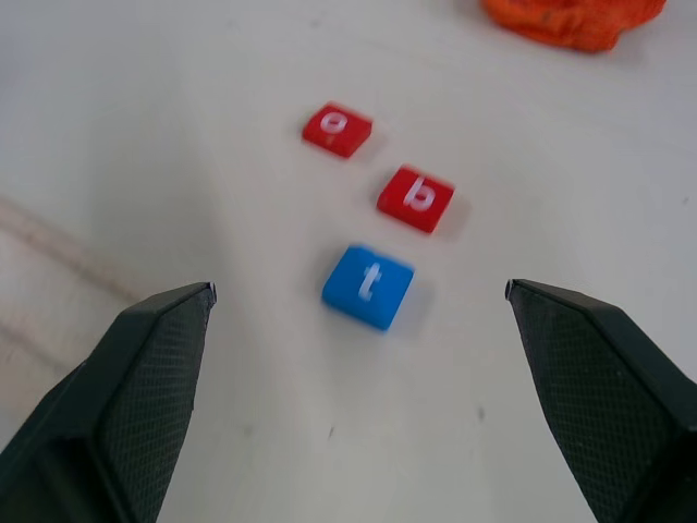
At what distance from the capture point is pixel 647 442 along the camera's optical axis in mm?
60

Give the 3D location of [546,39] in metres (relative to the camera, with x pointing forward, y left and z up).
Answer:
(0.336, -0.161, 0.175)

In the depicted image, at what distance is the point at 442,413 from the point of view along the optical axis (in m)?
0.161

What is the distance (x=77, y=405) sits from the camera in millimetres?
59

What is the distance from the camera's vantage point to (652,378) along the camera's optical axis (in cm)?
6.2

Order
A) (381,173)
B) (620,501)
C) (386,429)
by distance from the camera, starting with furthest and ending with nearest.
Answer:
(381,173) → (386,429) → (620,501)

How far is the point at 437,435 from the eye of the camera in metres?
0.156

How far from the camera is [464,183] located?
0.771ft

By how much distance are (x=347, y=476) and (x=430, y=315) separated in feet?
0.241

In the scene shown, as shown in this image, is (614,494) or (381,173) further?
(381,173)

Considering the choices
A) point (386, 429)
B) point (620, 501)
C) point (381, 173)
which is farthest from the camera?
point (381, 173)

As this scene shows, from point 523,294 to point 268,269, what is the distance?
123 millimetres

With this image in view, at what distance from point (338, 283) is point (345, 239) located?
1.15 inches

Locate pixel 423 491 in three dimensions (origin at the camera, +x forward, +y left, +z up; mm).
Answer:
(145, -28, -78)

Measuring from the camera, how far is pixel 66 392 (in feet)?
0.200

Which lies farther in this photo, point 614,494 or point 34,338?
point 34,338

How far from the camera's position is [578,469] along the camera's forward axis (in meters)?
0.075

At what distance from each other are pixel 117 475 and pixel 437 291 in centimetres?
15.3

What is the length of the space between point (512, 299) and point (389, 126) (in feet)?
0.597

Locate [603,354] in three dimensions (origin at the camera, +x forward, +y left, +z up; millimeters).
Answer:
(69, -42, -15)

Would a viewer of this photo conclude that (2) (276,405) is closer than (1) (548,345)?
No

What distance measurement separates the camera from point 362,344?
17.8cm

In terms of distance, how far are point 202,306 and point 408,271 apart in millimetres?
114
